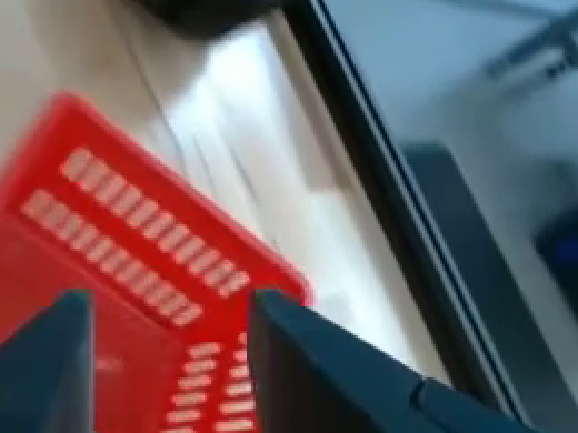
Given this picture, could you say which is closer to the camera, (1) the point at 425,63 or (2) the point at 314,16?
(2) the point at 314,16

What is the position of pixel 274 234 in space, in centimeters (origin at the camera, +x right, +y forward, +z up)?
(-0.8, 35.1, -0.8)

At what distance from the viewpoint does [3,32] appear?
28.3cm

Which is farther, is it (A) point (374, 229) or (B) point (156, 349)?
(A) point (374, 229)

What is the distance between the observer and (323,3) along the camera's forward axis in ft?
1.448

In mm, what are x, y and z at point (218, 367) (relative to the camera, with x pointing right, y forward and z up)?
(-25, 258, -53)

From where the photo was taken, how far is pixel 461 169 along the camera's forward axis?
98.71 inches

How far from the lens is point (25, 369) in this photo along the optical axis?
74 mm

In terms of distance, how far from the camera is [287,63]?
16.70 inches

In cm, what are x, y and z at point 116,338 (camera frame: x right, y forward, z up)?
(-6.2, 25.9, -4.5)

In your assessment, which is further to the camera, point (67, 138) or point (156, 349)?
point (156, 349)

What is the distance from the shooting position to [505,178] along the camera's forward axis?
2.686 meters

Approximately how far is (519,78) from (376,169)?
2949 millimetres

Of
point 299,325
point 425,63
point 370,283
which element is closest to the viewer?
point 299,325

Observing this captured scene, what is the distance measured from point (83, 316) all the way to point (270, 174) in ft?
0.915

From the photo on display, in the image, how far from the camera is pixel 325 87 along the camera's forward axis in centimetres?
43.4

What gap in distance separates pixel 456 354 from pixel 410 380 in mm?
329

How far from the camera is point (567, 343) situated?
8.058 ft

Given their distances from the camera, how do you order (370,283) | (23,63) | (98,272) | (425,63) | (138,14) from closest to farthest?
(98,272) < (23,63) < (138,14) < (370,283) < (425,63)

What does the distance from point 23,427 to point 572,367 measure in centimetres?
253.1

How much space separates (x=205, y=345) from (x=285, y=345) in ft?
0.594

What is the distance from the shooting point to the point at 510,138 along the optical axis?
2869 millimetres
